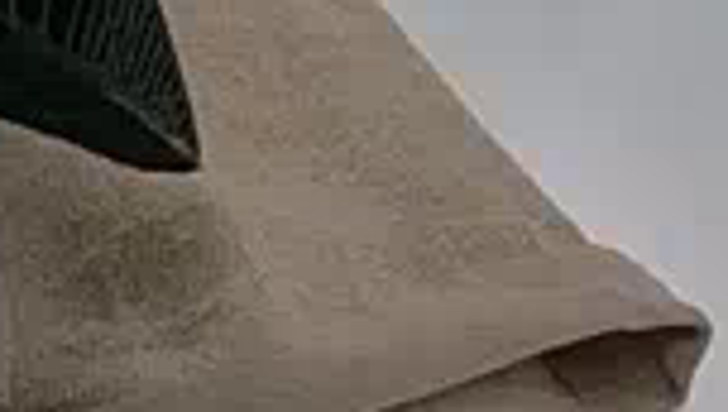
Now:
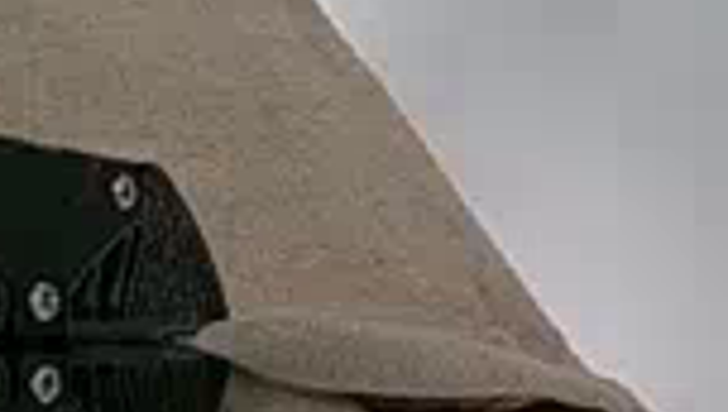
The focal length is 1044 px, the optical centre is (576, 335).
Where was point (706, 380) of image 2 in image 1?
[725, 306]
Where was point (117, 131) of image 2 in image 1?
hidden
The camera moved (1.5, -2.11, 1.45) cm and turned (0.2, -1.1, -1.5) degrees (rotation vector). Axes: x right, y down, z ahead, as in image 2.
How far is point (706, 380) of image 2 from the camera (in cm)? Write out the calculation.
Match in image 1: (725, 306)
Lens distortion: small
Without the rotation = (725, 306) rotated by (-0.2, 1.1, 1.5) degrees = (746, 314)
Disparity in y = 314 - 380 = -66 px
Pixels from centre = 314 - 335 = -21 px
Depth = (focal length × move down - pixels from centre × move ahead) / disparity = (1044 × (-2.11) - (-21) × 1.45) / (-66) = (-2202.84 - (-30.45)) / (-66) = -2172.39 / (-66) = 32.9 cm
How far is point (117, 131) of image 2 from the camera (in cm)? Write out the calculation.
Match in image 1: hidden, so can't triangulate
Depth ≈ 30.2 cm
